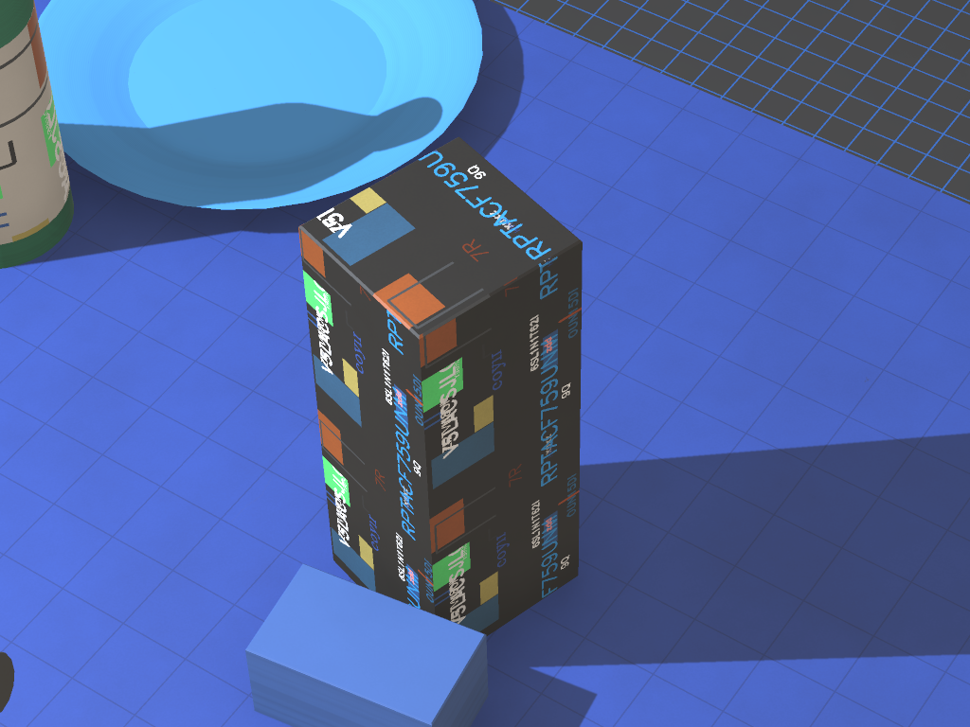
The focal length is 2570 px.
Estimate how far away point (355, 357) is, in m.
0.912
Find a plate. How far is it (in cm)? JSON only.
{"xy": [255, 92], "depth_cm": 122.0}
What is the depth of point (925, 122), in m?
2.084
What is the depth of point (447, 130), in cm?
120.5
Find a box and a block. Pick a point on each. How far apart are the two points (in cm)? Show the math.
Box: at (448, 387), depth ≈ 88.8 cm
Block: at (363, 660), depth ≈ 95.5 cm
Gap in the image plane ≈ 10.7 cm
Depth gap = 95.5 - 88.8 = 6.7 cm
Distance = sqrt(gap in the image plane^2 + depth gap^2) = sqrt(10.7^2 + 6.7^2) = 12.6 cm
